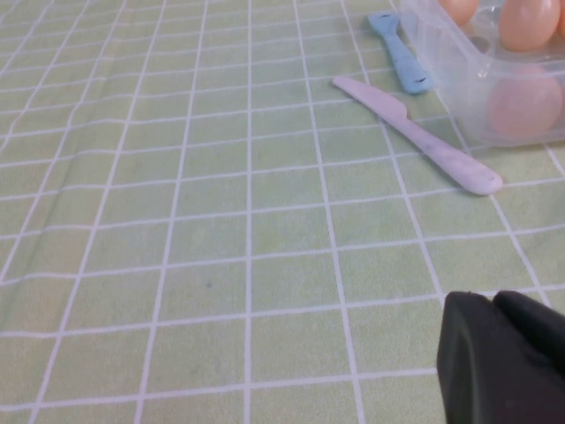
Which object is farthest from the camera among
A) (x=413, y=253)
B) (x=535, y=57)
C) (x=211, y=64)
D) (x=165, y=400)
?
(x=211, y=64)

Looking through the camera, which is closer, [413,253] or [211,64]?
[413,253]

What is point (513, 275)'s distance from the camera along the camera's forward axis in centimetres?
27.6

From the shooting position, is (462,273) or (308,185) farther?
(308,185)

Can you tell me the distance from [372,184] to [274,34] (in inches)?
10.34

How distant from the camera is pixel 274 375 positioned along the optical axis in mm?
252

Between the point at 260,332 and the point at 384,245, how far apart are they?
3.44 inches

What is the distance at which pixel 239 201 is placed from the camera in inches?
13.90

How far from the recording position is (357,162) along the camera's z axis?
1.204 ft

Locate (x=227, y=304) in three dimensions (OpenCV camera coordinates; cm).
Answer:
(-3.1, 4.7, 28.9)

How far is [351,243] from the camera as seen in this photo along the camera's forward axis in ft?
1.015

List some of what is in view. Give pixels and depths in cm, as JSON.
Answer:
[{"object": "blue utensil", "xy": [399, 55], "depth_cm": 46.3}]

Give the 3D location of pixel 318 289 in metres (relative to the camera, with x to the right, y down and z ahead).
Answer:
(0.018, 0.039, 0.288)

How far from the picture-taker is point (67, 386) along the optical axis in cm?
26.4

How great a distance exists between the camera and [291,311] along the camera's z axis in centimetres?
27.9

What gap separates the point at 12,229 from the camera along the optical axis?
36.6 centimetres

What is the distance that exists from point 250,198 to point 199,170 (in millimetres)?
54

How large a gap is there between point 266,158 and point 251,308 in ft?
0.444
